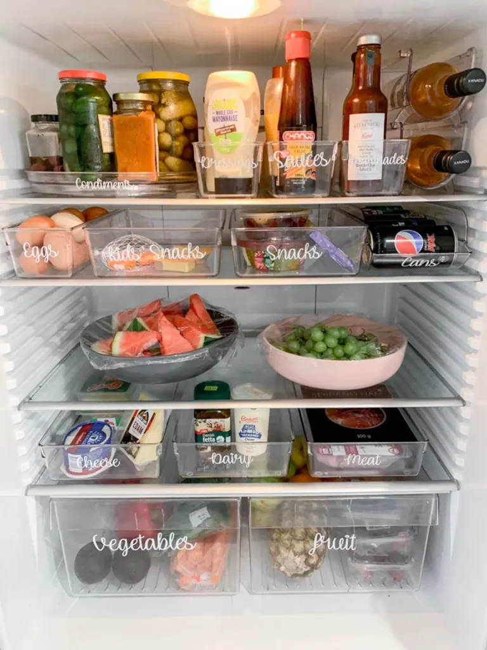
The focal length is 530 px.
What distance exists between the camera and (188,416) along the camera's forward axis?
1.36 m

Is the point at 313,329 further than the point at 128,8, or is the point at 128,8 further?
the point at 313,329

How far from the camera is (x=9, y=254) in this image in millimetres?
1083

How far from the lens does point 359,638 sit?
1.15m

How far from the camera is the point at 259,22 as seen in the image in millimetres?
960

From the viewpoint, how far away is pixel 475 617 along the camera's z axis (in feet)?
3.52

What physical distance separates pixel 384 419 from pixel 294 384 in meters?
0.23

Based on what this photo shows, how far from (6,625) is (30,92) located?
1124 mm

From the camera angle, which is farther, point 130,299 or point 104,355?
point 130,299

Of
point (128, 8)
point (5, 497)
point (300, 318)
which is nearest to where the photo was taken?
point (128, 8)

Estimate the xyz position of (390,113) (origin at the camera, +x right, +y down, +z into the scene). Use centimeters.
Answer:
(35, -50, 124)

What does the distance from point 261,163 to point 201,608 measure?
1015 mm

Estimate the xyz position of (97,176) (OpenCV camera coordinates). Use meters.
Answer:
(-0.29, -0.30, 1.05)

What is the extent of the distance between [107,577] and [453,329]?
39.6 inches

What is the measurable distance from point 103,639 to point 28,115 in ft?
3.79

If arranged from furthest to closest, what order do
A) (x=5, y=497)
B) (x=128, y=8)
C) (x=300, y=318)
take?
(x=300, y=318)
(x=5, y=497)
(x=128, y=8)

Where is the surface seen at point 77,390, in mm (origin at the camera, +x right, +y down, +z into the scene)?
(-437, 172, 1380)

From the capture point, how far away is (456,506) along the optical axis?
116cm

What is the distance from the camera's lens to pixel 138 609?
1226mm

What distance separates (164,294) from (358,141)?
0.76 metres

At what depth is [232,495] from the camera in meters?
1.23

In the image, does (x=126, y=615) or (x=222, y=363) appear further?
(x=222, y=363)

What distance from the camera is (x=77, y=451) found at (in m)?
1.16
